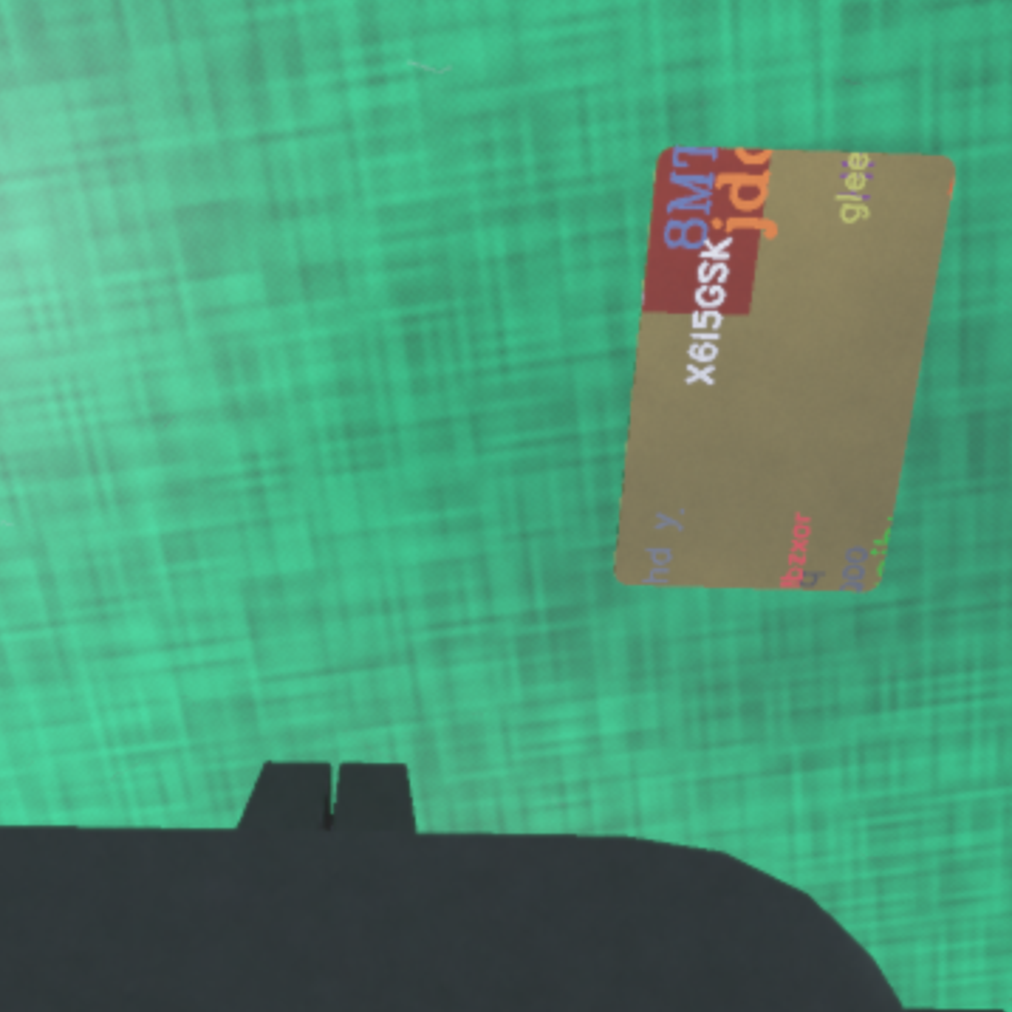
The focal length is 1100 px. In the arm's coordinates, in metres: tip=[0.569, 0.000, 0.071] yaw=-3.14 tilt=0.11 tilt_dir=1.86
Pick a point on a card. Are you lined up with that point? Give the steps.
Card: pixel (778, 366)
Spot straight below the gripper: (348, 571)
Error right in the picture ≈ 0.082 m
Error up in the picture ≈ 0.043 m
Picture right, in the arm's axes = (cos(yaw), sin(yaw)) = (cos(-3.14), sin(-3.14)) = (-1.000, -0.002)
Picture up, in the arm's axes = (-sin(yaw), cos(yaw)) = (0.002, -1.000)
Move = error right × picture right + error up × picture up = 0.082 × (-1.000, -0.002) + 0.043 × (0.002, -1.000) = (-0.082, -0.043) m
New position = tip + move = (0.569, 0.000) + (-0.082, -0.043) = (0.487, -0.043) m
Length of the move = √((-0.082)² + (-0.043)²) = 0.093 m
Lined up (within 0.02 m)? 0.093 ≥ 0.02, so no
